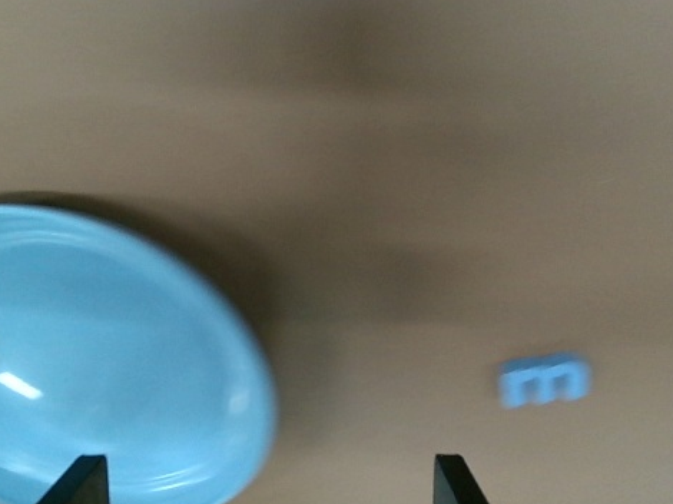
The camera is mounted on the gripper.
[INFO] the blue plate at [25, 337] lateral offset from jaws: 13 centimetres to the left
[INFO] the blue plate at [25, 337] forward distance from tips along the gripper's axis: 10 centimetres
